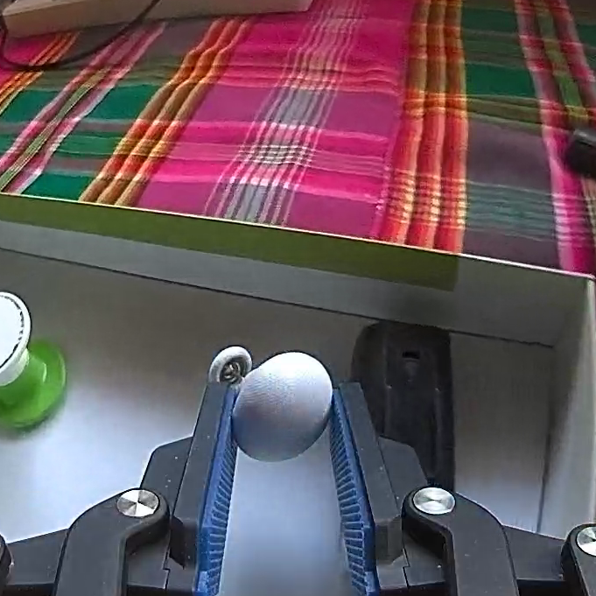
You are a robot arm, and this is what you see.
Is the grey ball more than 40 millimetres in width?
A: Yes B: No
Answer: B
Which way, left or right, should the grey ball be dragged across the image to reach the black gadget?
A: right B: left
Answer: A
